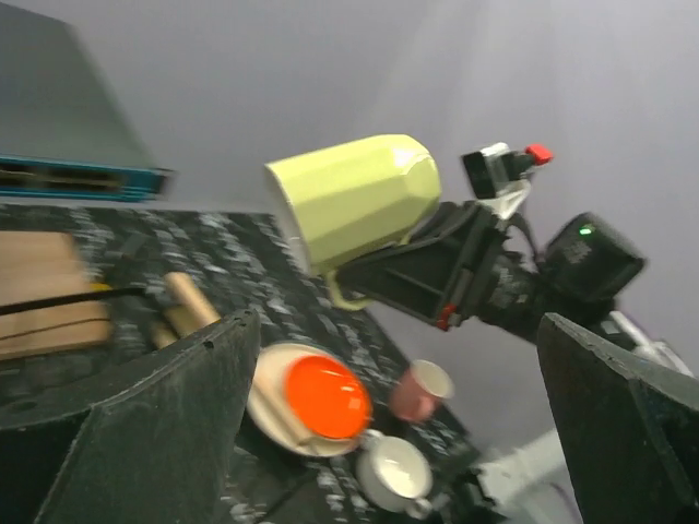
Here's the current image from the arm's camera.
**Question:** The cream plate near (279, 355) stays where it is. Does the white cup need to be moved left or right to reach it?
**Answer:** Left

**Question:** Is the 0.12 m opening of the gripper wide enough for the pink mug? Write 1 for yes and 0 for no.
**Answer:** 1

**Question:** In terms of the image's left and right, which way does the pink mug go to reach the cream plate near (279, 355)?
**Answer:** Left

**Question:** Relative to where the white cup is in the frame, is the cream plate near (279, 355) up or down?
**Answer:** Up

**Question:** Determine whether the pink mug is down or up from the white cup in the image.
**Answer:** Up

